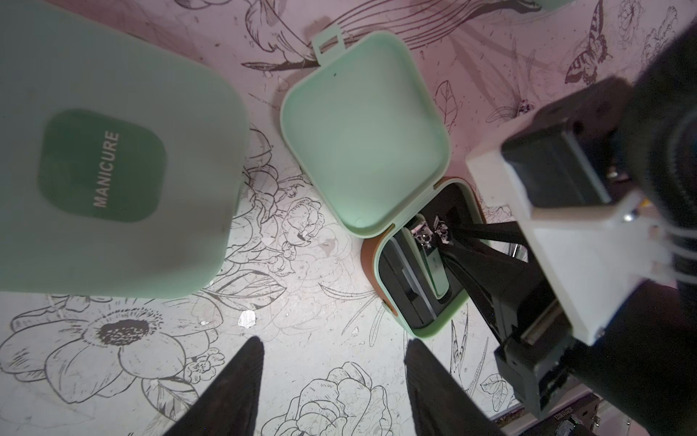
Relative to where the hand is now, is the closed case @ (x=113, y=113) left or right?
Left.

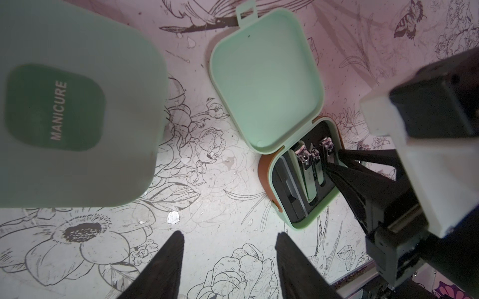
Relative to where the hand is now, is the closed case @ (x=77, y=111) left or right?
Left.

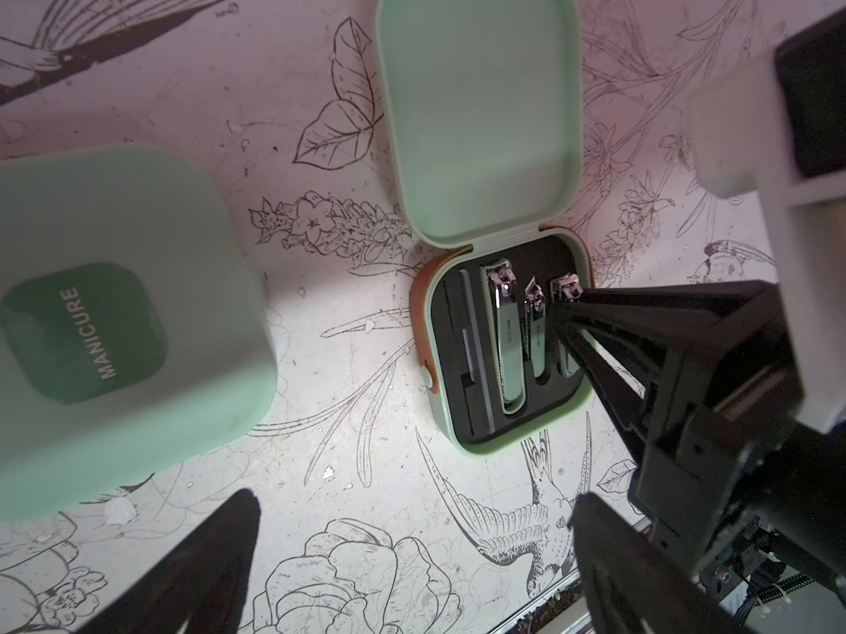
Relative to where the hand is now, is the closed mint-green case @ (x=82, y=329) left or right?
Left.

